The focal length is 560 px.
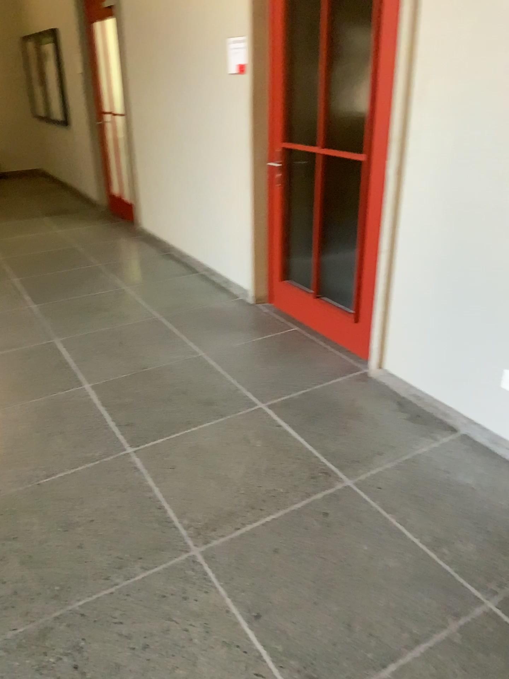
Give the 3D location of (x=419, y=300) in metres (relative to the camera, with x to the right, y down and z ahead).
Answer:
(0.78, -0.15, 2.68)

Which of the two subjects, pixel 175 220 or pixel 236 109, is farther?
pixel 175 220

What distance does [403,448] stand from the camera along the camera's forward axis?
2.49m

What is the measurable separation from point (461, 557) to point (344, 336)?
5.18ft

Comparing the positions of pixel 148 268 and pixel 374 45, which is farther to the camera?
pixel 148 268

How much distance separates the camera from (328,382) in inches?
119

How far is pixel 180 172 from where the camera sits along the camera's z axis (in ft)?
15.2

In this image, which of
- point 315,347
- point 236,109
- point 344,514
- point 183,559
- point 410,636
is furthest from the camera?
point 236,109

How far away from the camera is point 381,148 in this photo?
2662 mm

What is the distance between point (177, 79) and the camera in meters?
4.31

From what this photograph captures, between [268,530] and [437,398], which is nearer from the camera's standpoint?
[268,530]

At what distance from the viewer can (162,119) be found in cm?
474

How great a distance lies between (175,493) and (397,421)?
1112 mm

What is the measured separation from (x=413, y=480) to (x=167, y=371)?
1475mm

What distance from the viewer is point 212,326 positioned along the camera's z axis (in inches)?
146

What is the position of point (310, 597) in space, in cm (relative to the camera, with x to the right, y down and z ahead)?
(18, 84, 179)

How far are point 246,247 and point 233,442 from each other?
1795 mm

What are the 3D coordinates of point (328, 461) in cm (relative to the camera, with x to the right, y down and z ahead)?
(32, 55, 241)

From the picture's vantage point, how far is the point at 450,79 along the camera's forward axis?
7.39 ft

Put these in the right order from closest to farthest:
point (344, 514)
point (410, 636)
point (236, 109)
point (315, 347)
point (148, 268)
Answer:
1. point (410, 636)
2. point (344, 514)
3. point (315, 347)
4. point (236, 109)
5. point (148, 268)

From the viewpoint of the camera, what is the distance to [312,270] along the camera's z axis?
3436mm

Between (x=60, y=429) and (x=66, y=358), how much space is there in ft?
2.47

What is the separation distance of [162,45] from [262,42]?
1.44 metres
